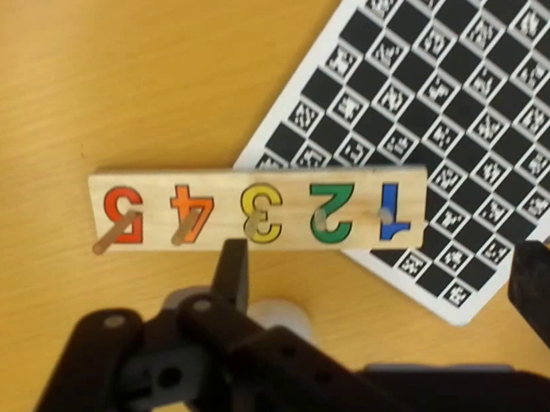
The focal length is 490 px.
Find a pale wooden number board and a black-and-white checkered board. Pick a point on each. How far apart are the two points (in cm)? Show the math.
Pale wooden number board: pixel (291, 210), depth ≈ 31.6 cm
Black-and-white checkered board: pixel (488, 106), depth ≈ 30.6 cm
Difference in the image plane ≈ 13.9 cm
Depth difference = 31.6 − 30.6 = 1.0 cm
Distance = √(difference in the image plane² + depth difference²) = √(13.9² + 1.0²) = 13.9 cm
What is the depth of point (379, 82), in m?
0.30
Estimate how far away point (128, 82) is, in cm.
30.9
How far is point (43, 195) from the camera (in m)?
0.33
